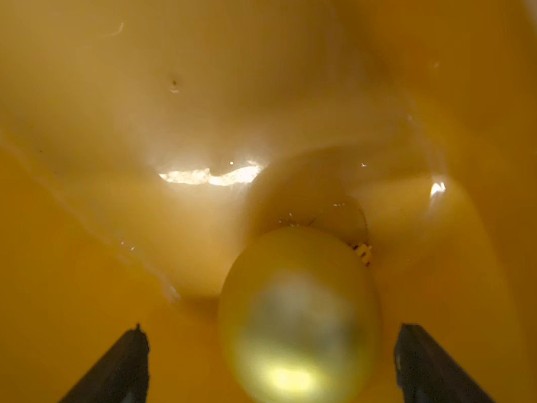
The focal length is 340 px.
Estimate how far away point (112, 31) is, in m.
0.117
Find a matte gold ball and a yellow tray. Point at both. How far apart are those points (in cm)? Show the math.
Matte gold ball: at (297, 307), depth ≈ 10.9 cm
Yellow tray: at (124, 58), depth ≈ 12.1 cm
Offset in the image plane ≈ 9.8 cm
Depth offset = 12.1 - 10.9 = 1.2 cm
Distance = √(offset in the image plane² + depth offset²) = √(9.8² + 1.2²) = 9.9 cm
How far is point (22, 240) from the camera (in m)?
0.130
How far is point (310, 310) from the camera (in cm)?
10.8
